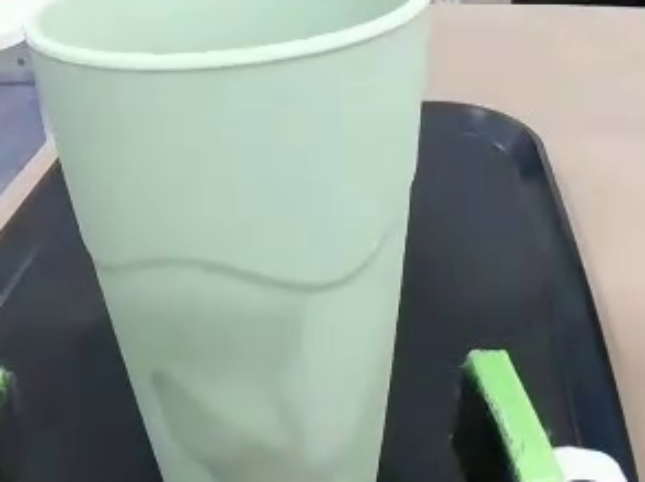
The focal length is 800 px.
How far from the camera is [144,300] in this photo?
0.17 m

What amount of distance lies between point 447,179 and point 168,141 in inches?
11.45

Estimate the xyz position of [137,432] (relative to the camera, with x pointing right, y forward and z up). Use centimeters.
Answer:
(-6.4, 27.1, -6.8)

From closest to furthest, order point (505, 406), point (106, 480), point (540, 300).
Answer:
point (505, 406) < point (106, 480) < point (540, 300)

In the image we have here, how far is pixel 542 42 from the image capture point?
0.60m

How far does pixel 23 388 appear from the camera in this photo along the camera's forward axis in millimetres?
290

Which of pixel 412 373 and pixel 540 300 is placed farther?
pixel 540 300

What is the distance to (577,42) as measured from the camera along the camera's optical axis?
59.8cm

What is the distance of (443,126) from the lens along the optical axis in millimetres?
464

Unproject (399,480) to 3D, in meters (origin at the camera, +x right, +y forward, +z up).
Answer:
(0.026, 0.252, -0.078)

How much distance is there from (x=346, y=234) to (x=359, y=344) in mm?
37

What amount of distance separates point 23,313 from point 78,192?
19.2 cm

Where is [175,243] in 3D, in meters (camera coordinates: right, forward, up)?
(-0.029, 0.154, -0.001)

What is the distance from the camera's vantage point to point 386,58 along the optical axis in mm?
144

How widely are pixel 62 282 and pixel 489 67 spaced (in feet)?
1.16

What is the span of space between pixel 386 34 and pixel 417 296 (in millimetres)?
205

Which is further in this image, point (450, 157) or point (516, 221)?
point (450, 157)

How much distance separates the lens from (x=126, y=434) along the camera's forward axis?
270 millimetres

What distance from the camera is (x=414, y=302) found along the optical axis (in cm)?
33.1

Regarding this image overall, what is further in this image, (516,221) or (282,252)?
(516,221)

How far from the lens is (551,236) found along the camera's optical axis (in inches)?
14.12

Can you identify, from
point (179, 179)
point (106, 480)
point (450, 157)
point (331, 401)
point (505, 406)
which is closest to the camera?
point (505, 406)
